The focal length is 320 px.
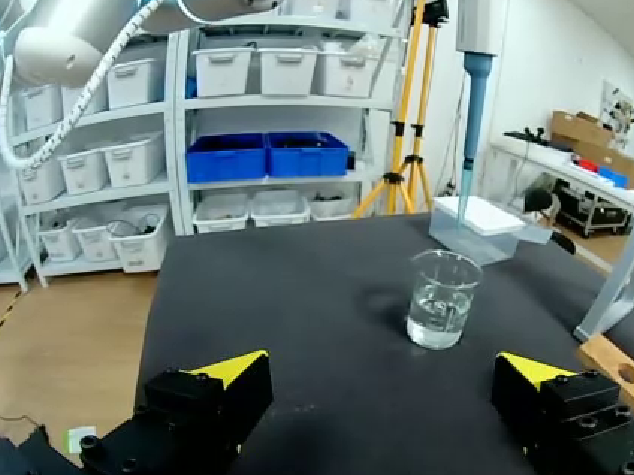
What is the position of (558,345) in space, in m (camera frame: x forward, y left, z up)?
(0.262, -0.265, -0.125)

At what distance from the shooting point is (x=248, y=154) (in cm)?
149.7

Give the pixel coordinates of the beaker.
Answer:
(438, 297)

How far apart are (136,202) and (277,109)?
3.633 feet

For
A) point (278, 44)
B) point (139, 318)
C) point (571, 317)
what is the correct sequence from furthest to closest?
point (278, 44), point (139, 318), point (571, 317)

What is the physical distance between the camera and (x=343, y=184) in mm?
2182

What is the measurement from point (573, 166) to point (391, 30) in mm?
1418

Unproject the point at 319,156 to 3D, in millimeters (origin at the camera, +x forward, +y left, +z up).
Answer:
(1571, -3, 412)

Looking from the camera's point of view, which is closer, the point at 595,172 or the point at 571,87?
the point at 595,172

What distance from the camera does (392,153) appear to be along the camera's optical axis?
162.7 cm

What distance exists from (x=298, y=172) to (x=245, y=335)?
1.360 m

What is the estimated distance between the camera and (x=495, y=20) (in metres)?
0.147

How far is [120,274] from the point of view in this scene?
1.692 meters

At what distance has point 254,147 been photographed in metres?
1.868

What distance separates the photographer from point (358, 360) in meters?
0.277

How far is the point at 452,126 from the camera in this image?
2.286m

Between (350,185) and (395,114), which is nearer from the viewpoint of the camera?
(395,114)

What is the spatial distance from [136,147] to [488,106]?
267.5 cm
